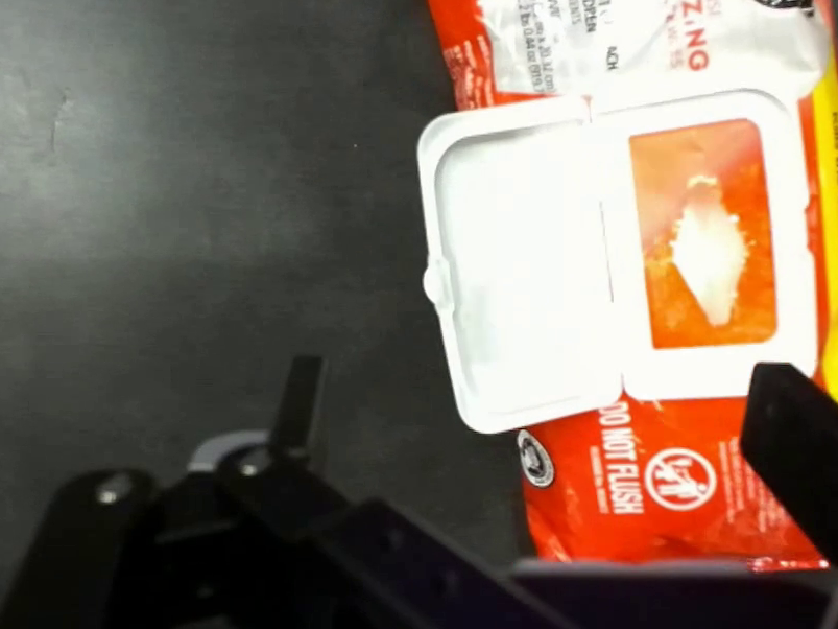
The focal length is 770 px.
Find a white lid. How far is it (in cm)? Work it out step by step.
Pixel: (533, 275)
Opposite edges: (424, 279), (805, 223)
Apparent size = sqrt((805 - 424)^2 + (279 - 223)^2) = 385 px
True size ≈ 12.8 cm
Depth = focal length * true size / apparent size = 770 * 12.8 / 385 = 25.6 cm
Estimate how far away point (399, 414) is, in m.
0.331
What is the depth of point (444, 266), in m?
0.259
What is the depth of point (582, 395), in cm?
28.3
